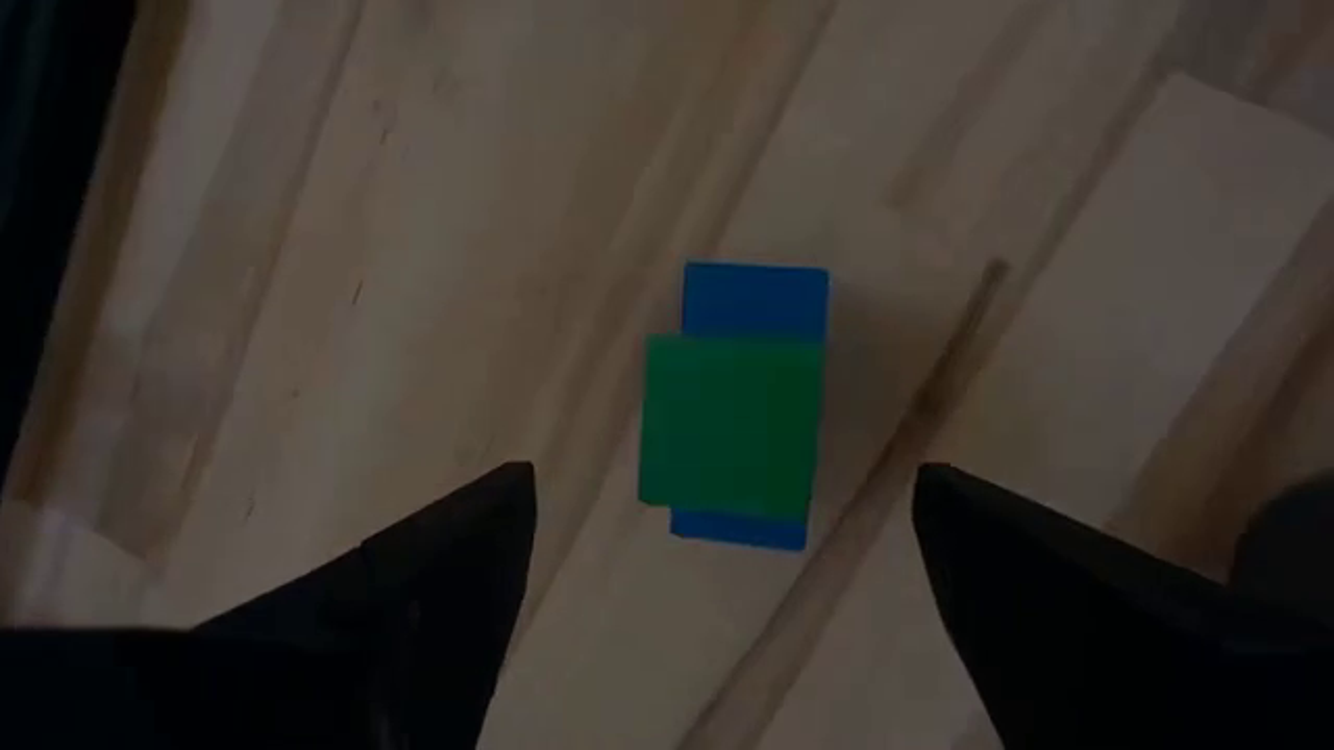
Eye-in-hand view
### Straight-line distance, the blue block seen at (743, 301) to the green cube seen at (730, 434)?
That's roughly 3.5cm.

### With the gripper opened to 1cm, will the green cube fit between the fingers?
no

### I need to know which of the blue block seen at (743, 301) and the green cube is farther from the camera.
The blue block lies farther out.

